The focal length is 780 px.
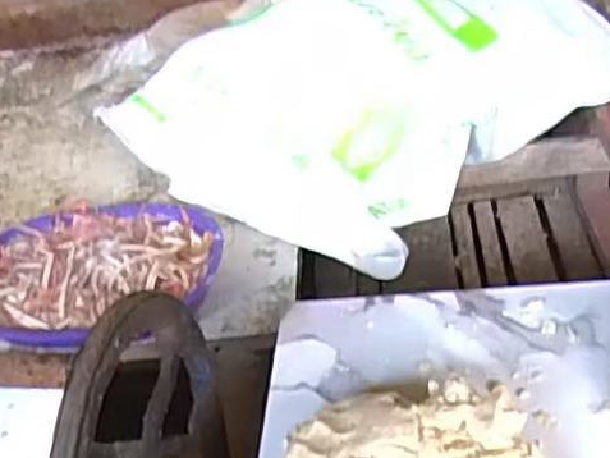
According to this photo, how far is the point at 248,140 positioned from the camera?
1.040 meters

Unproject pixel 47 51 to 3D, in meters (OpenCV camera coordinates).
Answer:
(-0.472, -0.326, 1.528)

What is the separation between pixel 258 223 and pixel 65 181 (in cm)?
35.5

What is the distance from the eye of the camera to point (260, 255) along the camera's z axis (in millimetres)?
1008

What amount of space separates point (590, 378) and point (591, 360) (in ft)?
0.053

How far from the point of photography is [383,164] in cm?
99.2

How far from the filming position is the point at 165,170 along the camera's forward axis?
1051 millimetres

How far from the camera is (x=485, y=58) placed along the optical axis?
991 mm

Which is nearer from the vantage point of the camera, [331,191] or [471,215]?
[331,191]

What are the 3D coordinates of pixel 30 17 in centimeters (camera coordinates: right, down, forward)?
(-51.2, -39.5, 155.4)

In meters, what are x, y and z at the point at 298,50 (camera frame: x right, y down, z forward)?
(-0.006, -0.227, 1.021)

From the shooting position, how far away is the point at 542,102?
1030mm

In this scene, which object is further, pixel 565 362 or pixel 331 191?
pixel 331 191

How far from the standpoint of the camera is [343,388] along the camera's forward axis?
1.844 feet

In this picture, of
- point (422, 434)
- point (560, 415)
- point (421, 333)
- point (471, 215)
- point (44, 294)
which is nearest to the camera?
point (422, 434)

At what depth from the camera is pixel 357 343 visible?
1.927ft

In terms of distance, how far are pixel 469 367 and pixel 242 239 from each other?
1.743 ft

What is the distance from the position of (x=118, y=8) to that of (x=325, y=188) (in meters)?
0.751

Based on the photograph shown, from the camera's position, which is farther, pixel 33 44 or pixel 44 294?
pixel 33 44

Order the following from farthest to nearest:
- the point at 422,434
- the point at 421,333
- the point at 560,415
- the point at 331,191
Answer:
the point at 331,191, the point at 421,333, the point at 560,415, the point at 422,434

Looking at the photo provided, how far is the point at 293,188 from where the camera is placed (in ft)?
3.363

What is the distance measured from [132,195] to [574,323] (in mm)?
756

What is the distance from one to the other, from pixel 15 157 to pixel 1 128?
100 millimetres
